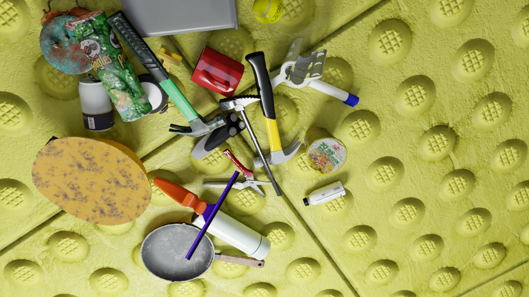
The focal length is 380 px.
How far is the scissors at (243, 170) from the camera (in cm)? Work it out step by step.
Opposite edges: (223, 152), (272, 184)
Actual size across the line of sight ≈ 15.3 cm
Size in pixels = sqrt((272 - 223)^2 + (184 - 152)^2) = 59 px
Distance = focal length * actual size / size in pixels = 380 * 15.3 / 59 = 98.5 cm
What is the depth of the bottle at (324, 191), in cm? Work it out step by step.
Opposite edges: (303, 202), (343, 187)
Actual size across the line of sight ≈ 11.8 cm
Size in pixels = sqrt((343 - 303)^2 + (202 - 187)^2) = 43 px
Distance = focal length * actual size / size in pixels = 380 * 11.8 / 43 = 104.3 cm
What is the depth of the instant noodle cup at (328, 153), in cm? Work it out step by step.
Opposite edges: (324, 128), (324, 174)
Actual size across the line of sight ≈ 11.3 cm
Size in pixels = 174 - 128 = 46 px
Distance = focal length * actual size / size in pixels = 380 * 11.3 / 46 = 93.3 cm
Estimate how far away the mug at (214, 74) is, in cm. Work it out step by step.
Opposite edges: (197, 61), (239, 82)
Actual size across the line of sight ≈ 10.3 cm
Size in pixels = sqrt((239 - 197)^2 + (82 - 61)^2) = 47 px
Distance = focal length * actual size / size in pixels = 380 * 10.3 / 47 = 83.3 cm
